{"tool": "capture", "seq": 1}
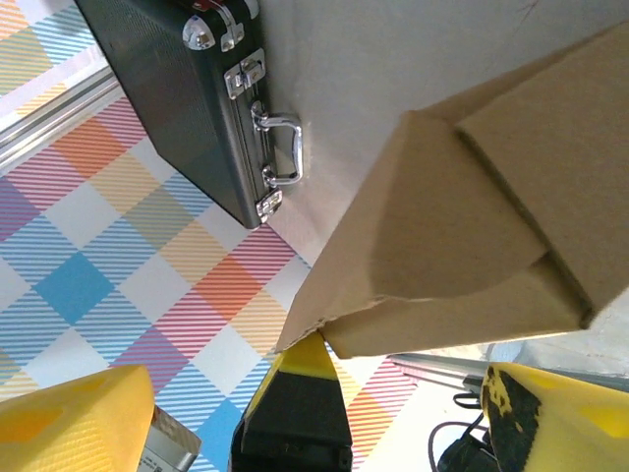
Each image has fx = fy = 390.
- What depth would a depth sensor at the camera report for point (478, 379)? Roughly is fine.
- Point (478, 379) has a depth from the camera of 0.50m.
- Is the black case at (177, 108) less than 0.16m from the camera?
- no
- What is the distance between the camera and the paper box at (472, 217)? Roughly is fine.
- The paper box at (472, 217) sits 0.08m from the camera.
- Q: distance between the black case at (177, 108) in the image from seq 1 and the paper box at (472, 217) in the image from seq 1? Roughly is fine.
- The distance separating the black case at (177, 108) in the image from seq 1 and the paper box at (472, 217) in the image from seq 1 is roughly 0.35m.
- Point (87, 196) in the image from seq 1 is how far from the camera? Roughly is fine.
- Point (87, 196) in the image from seq 1 appears at a camera distance of 0.66m.
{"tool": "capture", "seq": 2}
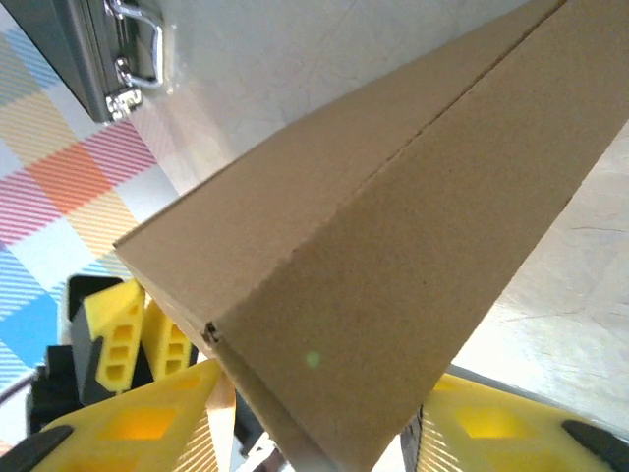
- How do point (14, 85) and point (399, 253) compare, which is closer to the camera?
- Looking at point (14, 85) and point (399, 253), what sits nearer the lens is point (399, 253).
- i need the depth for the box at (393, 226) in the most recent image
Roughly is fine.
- The depth of the box at (393, 226) in the most recent image is 0.08m.
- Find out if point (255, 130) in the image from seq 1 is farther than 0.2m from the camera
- yes
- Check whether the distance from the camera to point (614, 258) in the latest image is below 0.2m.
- yes
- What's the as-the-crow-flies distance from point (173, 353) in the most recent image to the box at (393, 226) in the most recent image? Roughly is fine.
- The actual distance between point (173, 353) in the most recent image and the box at (393, 226) in the most recent image is close to 0.21m.
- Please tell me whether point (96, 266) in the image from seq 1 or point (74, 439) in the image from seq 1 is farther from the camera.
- Measured from the camera, the farther of point (96, 266) in the image from seq 1 and point (74, 439) in the image from seq 1 is point (96, 266) in the image from seq 1.
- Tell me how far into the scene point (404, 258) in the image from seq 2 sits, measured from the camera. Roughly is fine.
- In camera coordinates, point (404, 258) in the image from seq 2 has a depth of 0.08m.
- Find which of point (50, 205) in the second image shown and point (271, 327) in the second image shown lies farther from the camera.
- Between point (50, 205) in the second image shown and point (271, 327) in the second image shown, the more distant from the lens is point (50, 205) in the second image shown.
